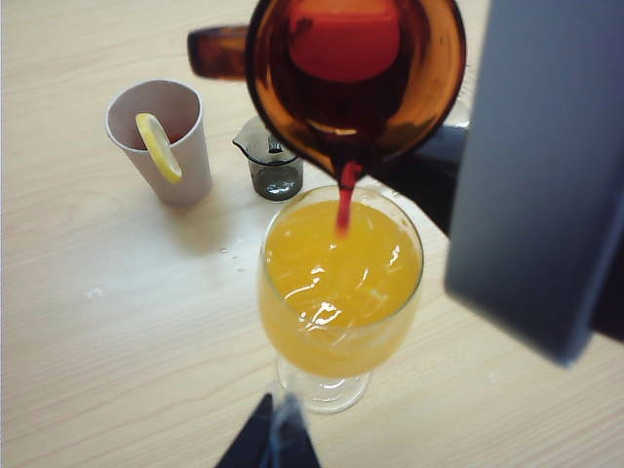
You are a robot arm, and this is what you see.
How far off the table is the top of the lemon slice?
4.8 in
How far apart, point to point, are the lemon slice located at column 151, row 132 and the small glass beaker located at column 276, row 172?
4.4 in
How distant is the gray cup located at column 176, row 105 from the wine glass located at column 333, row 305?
11.1 in
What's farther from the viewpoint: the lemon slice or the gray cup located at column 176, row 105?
The gray cup
